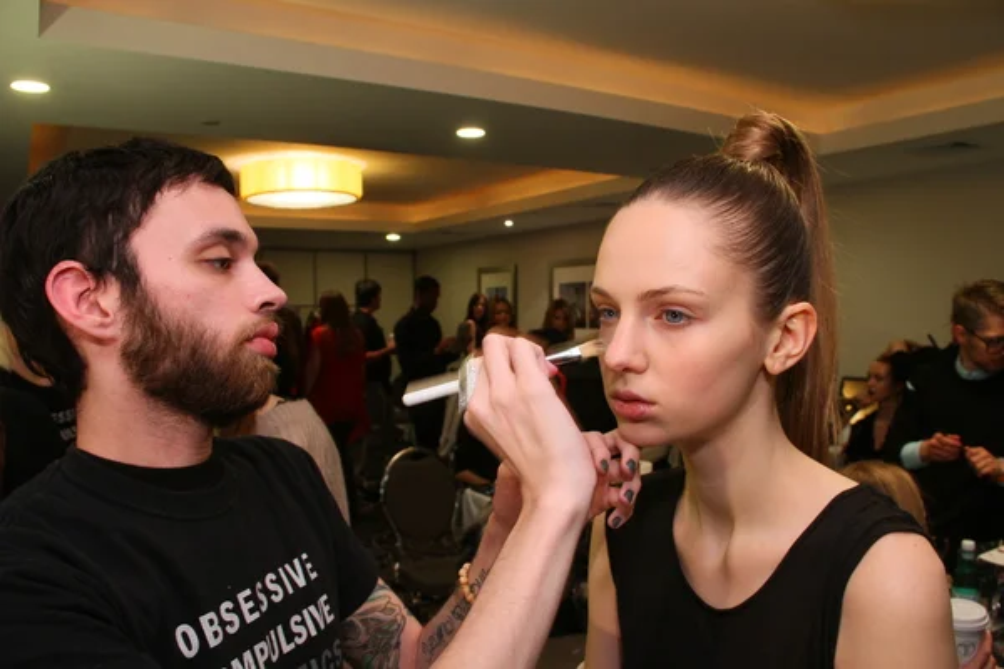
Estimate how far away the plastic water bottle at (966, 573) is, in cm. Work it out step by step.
Edge pixels: (967, 539), (967, 598)
Physical span ~ 13.3 cm
Span in the image = 598 - 539 = 59 px
Focal length ~ 790 px
Depth = focal length * physical span / span in the image = 790 * 13.3 / 59 = 178.1 cm
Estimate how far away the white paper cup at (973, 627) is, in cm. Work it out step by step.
Edge pixels: (955, 597), (962, 666)
Physical span ~ 10.5 cm
Span in the image = sqrt((962 - 955)**2 + (666 - 597)**2) = 69 px
Depth = focal length * physical span / span in the image = 790 * 10.5 / 69 = 120.2 cm
